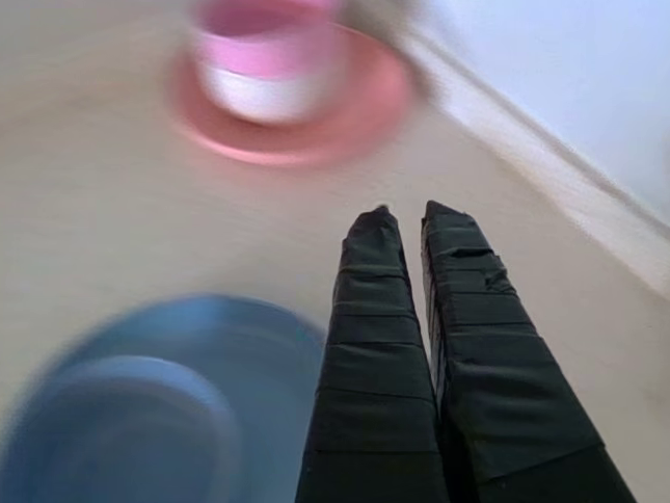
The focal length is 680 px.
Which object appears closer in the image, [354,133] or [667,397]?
[667,397]

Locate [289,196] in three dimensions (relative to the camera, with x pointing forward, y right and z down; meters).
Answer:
(0.513, -0.034, -0.041)

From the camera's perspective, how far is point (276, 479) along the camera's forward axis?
0.369 meters

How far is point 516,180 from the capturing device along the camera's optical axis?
1.721 ft

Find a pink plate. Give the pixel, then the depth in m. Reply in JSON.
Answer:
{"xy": [342, 130], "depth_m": 0.559}

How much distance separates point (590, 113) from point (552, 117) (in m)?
0.040

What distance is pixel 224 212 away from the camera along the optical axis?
1.649ft

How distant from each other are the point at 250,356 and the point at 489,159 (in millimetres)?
257

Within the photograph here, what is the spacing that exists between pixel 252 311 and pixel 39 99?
0.311 m

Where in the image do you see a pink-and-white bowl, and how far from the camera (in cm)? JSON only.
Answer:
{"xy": [267, 47], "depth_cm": 50.3}

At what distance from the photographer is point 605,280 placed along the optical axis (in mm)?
455

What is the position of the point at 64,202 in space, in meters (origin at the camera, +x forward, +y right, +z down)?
(0.514, -0.203, -0.037)

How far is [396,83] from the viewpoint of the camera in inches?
23.09

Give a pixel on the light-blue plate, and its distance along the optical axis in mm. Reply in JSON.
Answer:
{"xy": [264, 343], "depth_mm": 420}

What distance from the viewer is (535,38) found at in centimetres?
48.7

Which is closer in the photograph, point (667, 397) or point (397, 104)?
point (667, 397)

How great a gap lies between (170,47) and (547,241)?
0.382 metres

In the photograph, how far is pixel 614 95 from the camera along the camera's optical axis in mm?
442

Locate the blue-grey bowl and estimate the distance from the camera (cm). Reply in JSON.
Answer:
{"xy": [113, 478], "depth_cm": 36.0}

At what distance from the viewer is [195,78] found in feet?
1.951
